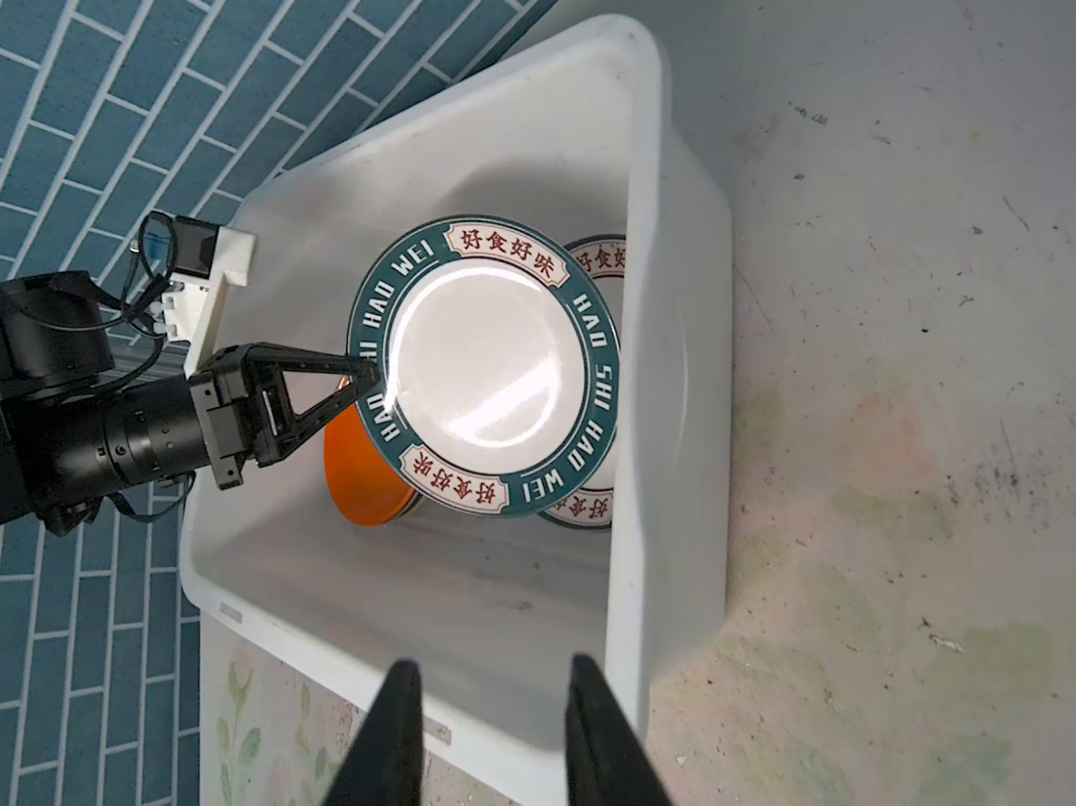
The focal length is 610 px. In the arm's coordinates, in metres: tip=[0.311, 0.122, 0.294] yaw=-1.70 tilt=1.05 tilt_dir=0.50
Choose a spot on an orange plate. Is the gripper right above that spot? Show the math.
Orange plate: at (369, 490)
Going straight down, the gripper lands at: (905, 592)
Gap right in the picture ≈ -0.365 m
Gap up in the picture ≈ 0.063 m
Picture right, in the arm's axes = (cos(yaw), sin(yaw)) = (cos(-1.70), sin(-1.70)) = (-0.129, -0.992)
Picture up, in the arm's axes = (-sin(yaw), cos(yaw)) = (0.992, -0.129)
Move = gap right × picture right + gap up × picture up = -0.365 × (-0.129, -0.992) + 0.063 × (0.992, -0.129) = (0.110, 0.354) m
Target = tip + move = (0.311, 0.122) + (0.110, 0.354) = (0.421, 0.476) m
Length of the move = √(0.110² + 0.354²) = 0.371 m
Lined up (within 0.02 m)? 0.371 ≥ 0.02, so no
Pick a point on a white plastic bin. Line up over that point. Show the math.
White plastic bin: at (549, 142)
Going straight down, the gripper lands at: (905, 592)
Gap right in the picture ≈ -0.120 m
Gap up in the picture ≈ 0.239 m
Picture right, in the arm's axes = (cos(yaw), sin(yaw)) = (cos(-1.70), sin(-1.70)) = (-0.129, -0.992)
Picture up, in the arm's axes = (-sin(yaw), cos(yaw)) = (0.992, -0.129)
Move = gap right × picture right + gap up × picture up = -0.120 × (-0.129, -0.992) + 0.239 × (0.992, -0.129) = (0.253, 0.088) m
Target = tip + move = (0.311, 0.122) + (0.253, 0.088) = (0.564, 0.210) m
Length of the move = √(0.253² + 0.088²) = 0.268 m
Lined up already (within 0.02 m)? 0.268 ≥ 0.02, so no
